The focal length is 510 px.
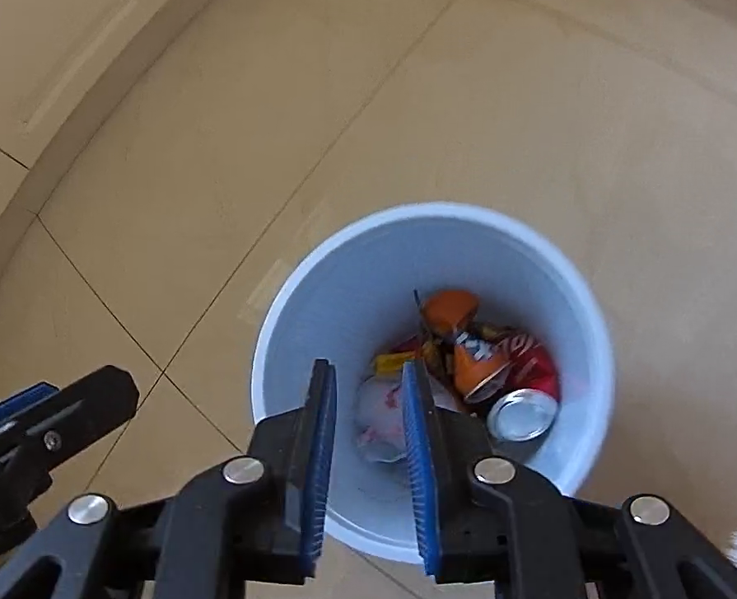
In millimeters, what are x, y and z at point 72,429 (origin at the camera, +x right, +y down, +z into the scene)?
(-84, 39, 124)

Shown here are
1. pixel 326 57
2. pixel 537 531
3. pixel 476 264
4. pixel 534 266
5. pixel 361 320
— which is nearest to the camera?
pixel 537 531

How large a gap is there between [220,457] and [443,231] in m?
0.440

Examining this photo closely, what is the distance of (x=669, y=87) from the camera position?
590 millimetres

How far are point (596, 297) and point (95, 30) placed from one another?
0.909 m

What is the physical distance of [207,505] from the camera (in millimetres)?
72

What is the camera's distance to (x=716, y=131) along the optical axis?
1.822ft

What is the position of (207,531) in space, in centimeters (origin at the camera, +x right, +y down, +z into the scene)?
(-2.3, 3.5, 6.7)

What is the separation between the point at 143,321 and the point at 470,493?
2.375 feet

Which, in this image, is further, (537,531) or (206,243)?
(206,243)

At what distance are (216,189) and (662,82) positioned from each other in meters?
0.687

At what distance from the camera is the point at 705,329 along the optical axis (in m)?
0.507

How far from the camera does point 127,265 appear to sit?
0.749 meters

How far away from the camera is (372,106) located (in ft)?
2.319

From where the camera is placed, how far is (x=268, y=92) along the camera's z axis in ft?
2.518

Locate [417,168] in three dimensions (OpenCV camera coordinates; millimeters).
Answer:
(66, -174, 660)

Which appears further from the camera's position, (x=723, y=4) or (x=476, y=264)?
(x=723, y=4)

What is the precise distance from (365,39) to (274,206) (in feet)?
1.040

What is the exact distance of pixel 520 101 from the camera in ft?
2.119

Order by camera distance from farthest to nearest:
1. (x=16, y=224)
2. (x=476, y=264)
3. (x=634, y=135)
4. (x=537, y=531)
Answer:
1. (x=16, y=224)
2. (x=634, y=135)
3. (x=476, y=264)
4. (x=537, y=531)

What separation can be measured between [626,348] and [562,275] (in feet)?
0.931

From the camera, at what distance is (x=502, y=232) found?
1.094ft

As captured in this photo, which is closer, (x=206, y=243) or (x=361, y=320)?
(x=361, y=320)
